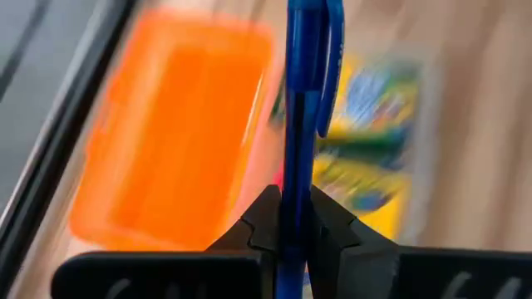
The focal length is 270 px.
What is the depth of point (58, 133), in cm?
25.5
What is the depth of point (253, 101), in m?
0.255
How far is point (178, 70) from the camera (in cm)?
26.9
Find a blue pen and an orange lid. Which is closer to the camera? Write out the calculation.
Blue pen: at (314, 33), depth ~ 7.1 cm
Orange lid: at (170, 140), depth ~ 25.4 cm
Compare the depths: 7.1 < 25.4
Closer: blue pen
